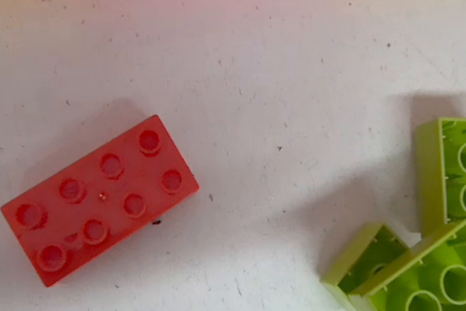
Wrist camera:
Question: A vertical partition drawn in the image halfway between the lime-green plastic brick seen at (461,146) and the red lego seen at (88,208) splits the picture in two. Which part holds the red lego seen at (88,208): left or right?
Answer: Left.

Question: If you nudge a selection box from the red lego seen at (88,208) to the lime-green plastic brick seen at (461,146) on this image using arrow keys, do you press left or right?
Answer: Right.

